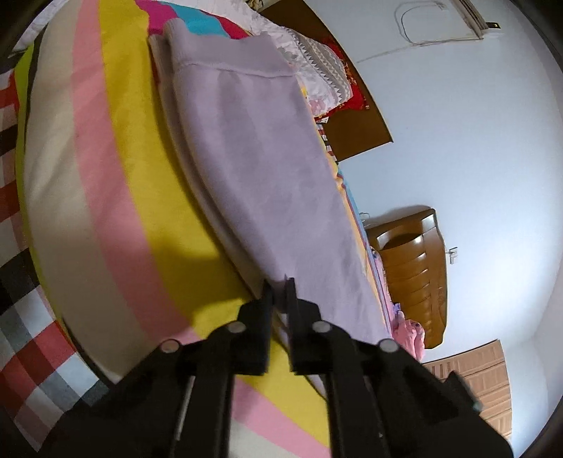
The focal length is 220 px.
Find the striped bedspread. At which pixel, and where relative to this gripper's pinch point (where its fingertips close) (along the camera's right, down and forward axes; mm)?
[116,169], offset (-72, -63, -58)

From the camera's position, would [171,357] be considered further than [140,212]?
No

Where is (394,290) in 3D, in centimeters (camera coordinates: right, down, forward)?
(101.0, 50.7, 169.3)

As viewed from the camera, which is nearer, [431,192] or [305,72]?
[305,72]

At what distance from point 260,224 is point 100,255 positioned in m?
0.088

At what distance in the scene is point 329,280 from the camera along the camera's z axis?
0.631 ft

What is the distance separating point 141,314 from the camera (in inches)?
2.72

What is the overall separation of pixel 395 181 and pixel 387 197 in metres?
0.152

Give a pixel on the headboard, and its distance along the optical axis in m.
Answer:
(359, 127), 1.366 m

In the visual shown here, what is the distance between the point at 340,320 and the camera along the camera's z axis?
19.6cm

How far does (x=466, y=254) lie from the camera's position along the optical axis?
147.7 cm

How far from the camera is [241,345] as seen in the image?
70 mm

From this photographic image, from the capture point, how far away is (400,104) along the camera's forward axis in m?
1.200

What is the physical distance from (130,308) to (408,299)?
83.76 inches

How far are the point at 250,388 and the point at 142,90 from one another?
0.177m

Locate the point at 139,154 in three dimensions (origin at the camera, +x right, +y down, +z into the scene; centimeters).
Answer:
(-6.7, -3.8, 8.4)

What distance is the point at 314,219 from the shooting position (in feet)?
0.628

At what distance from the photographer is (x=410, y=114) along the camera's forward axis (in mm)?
1210

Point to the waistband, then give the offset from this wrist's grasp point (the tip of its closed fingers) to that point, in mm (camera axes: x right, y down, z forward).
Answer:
(232, 67), offset (-35, -158, -6)

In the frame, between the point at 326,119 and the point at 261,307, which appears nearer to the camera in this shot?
the point at 261,307
